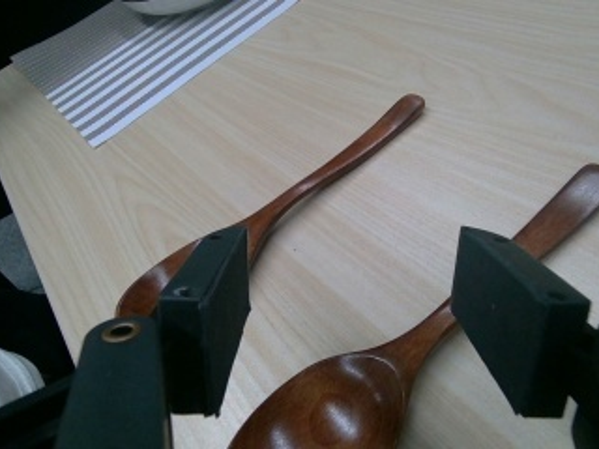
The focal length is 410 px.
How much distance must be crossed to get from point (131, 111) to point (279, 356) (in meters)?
0.252

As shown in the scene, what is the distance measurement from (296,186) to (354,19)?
17.6 cm

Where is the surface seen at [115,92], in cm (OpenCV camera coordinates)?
(-16.0, -11.5, 35.7)

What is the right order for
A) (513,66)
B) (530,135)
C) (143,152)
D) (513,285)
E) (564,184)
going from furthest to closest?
(143,152), (513,66), (530,135), (564,184), (513,285)

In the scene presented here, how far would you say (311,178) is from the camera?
0.669ft

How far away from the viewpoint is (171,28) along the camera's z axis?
40.8cm

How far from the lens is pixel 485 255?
8.6 centimetres

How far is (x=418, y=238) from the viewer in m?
0.172

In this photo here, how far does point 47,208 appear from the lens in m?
0.278

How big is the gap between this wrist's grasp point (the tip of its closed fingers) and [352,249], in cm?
6.9

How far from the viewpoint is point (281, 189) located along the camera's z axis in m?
0.217

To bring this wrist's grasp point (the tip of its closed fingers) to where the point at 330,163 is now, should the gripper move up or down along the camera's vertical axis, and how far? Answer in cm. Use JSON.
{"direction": "up", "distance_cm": 3.8}

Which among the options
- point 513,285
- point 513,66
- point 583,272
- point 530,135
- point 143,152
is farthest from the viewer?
point 143,152

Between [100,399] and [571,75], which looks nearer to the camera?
[100,399]

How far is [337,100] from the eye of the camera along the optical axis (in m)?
0.250

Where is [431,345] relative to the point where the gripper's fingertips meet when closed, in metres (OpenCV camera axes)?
(0.032, 0.034, 0.024)

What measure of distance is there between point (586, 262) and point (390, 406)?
89 mm

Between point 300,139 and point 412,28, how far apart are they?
4.63 inches

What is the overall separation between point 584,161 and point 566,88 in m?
0.051

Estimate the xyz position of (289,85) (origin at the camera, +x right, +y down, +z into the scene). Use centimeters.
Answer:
(-0.7, -9.5, 27.7)

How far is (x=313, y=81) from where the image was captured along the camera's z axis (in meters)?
0.271

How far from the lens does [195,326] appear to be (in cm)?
6.9

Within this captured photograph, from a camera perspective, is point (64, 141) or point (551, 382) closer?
point (551, 382)

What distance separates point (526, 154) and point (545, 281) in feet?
0.428

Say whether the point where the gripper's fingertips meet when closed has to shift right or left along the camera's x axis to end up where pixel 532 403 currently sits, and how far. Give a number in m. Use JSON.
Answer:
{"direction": "right", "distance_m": 0.030}

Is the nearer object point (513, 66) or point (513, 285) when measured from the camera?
point (513, 285)

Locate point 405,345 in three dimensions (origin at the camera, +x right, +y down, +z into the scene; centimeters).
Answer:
(3.6, 4.1, 13.7)
